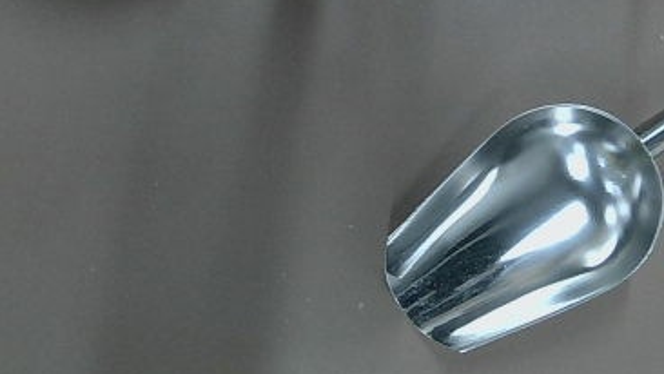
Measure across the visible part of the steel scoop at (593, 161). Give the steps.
Physical size ≈ 8.6 cm
Opposite edges: (567, 104), (641, 264)
Size in pixels = √((641 − 567)² + (264 − 104)²) = 176 px
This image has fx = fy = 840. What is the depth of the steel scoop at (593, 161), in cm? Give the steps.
Distance = focal length × physical size / size in pixels = 840 × 8.6 / 176 = 41.0 cm
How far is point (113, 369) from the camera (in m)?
0.43
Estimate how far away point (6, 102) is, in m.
0.45
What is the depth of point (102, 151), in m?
0.44
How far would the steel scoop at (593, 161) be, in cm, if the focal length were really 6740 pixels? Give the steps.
Distance = focal length × physical size / size in pixels = 6740 × 8.6 / 176 = 329.3 cm
